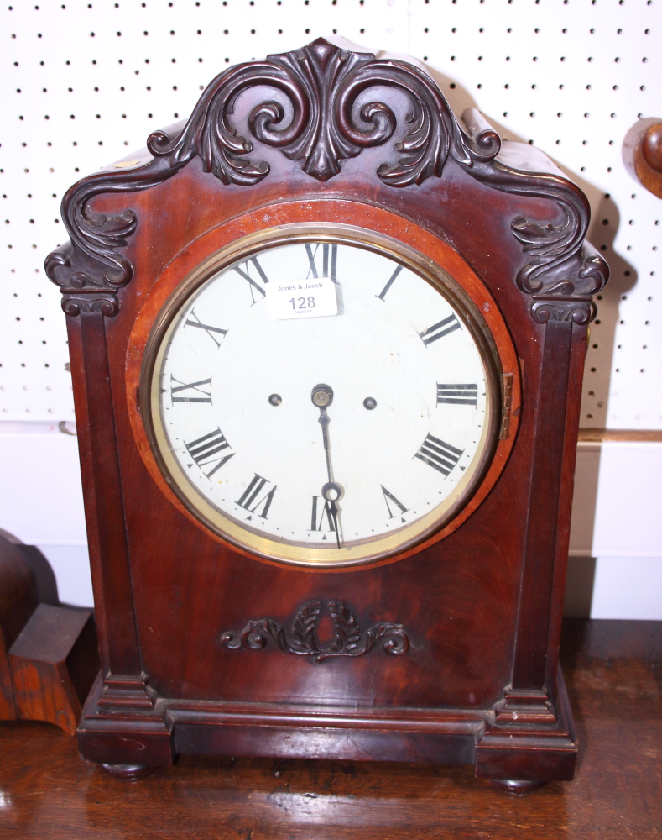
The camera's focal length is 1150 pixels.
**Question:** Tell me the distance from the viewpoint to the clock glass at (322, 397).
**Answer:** ~76.4 centimeters

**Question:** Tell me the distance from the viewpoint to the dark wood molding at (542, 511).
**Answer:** ~79.1 centimeters

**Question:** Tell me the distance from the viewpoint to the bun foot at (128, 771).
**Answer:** ~86.1 centimeters

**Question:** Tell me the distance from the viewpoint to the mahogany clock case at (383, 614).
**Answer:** ~82.5 centimeters

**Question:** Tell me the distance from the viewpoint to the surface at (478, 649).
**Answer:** ~83.0 centimeters

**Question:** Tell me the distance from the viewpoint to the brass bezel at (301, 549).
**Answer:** ~81.0 centimeters

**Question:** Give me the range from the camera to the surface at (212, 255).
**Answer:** ~74.3 centimeters

